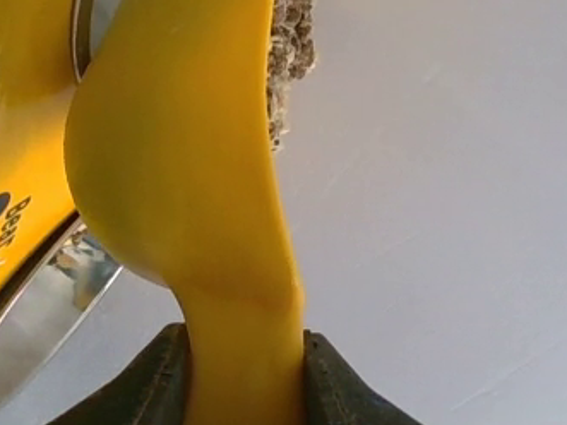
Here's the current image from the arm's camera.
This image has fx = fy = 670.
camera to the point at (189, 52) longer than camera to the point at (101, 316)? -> no
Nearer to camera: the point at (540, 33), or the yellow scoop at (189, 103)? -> The yellow scoop at (189, 103) is closest.
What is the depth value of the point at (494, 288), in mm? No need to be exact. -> 319 mm from the camera.
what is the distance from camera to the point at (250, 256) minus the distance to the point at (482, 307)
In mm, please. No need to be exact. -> Close to -206 mm.
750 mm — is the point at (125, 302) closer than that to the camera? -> yes
